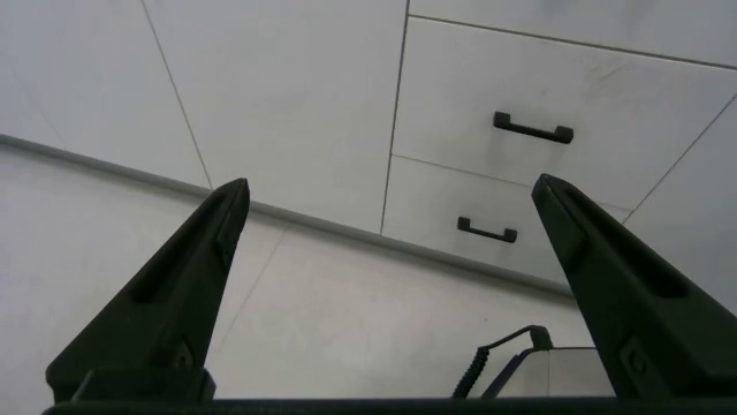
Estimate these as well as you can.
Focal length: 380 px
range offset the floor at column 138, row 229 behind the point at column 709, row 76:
18 inches.
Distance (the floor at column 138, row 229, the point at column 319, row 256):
17 inches.
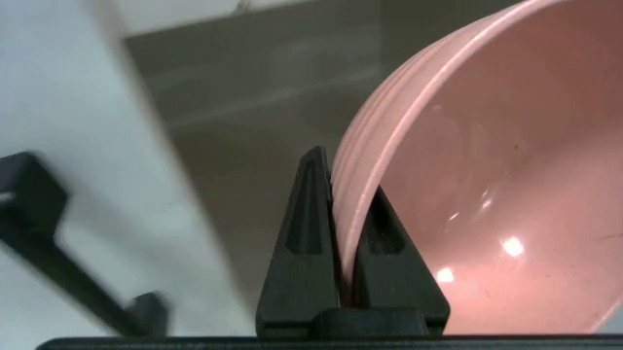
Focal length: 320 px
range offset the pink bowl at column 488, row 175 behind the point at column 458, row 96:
1 inch.
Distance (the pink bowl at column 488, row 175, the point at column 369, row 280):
5 inches.
